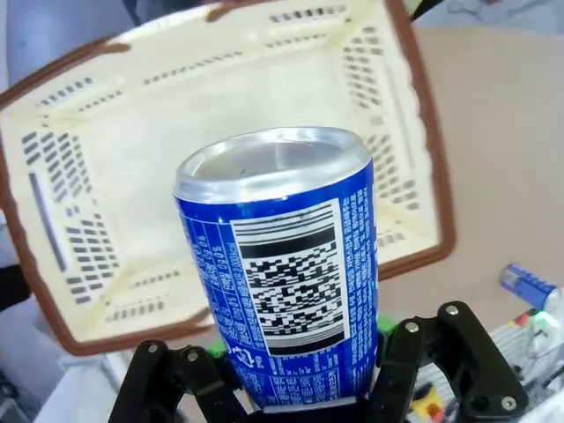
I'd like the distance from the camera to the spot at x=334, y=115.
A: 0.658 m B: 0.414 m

B

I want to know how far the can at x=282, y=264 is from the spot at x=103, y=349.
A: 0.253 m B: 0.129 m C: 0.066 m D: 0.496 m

A

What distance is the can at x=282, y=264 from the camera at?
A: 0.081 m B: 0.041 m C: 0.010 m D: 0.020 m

A

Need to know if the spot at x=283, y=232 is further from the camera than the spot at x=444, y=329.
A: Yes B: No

B

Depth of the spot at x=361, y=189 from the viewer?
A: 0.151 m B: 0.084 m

B

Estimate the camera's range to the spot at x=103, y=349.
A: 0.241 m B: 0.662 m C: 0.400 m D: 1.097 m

A

